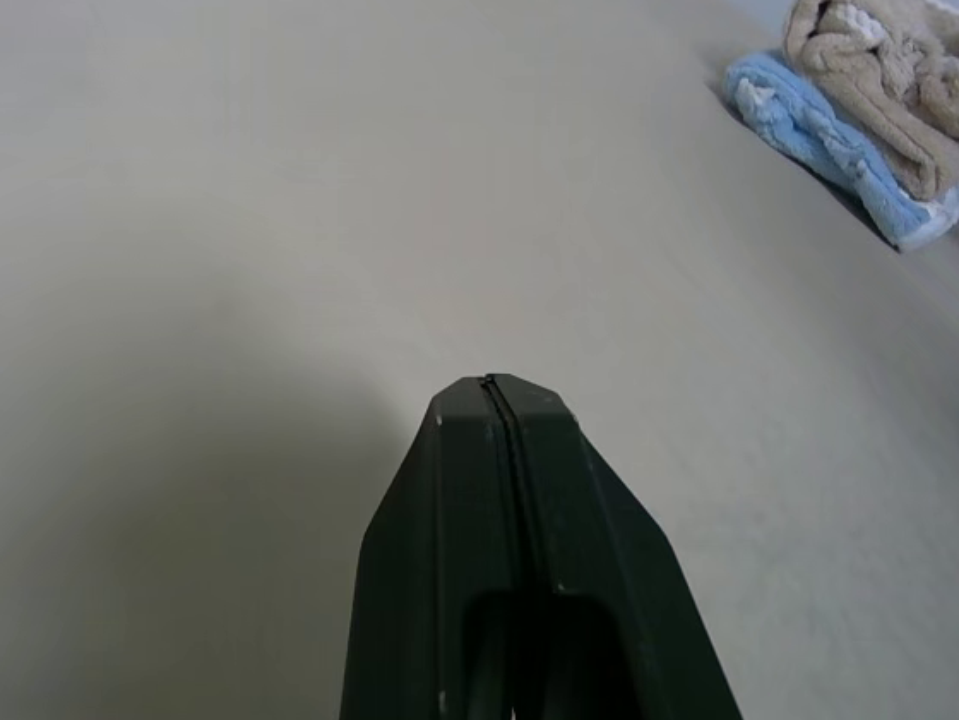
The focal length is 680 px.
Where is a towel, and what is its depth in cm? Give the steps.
Pixel: (778, 103)
Endpoints: (728, 70), (946, 230)
Size in the image = sqrt((946 - 728)^2 + (230 - 70)^2) = 270 px
Real size: about 13.9 cm
Depth = focal length * real size / size in the image = 680 * 13.9 / 270 = 35.0 cm
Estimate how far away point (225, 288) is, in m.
0.145
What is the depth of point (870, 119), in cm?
33.4
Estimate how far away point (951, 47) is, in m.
0.351
